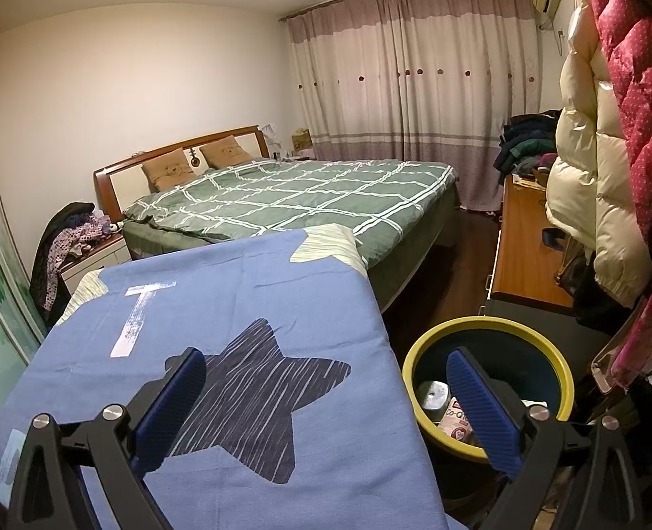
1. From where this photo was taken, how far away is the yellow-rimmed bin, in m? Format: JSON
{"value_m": 0.267}
